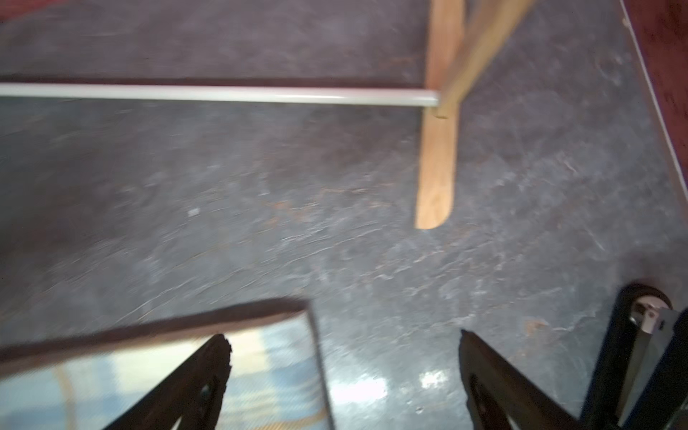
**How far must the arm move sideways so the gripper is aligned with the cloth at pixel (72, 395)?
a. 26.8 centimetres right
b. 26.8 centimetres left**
b

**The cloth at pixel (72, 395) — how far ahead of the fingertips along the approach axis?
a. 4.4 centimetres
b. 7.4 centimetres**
b

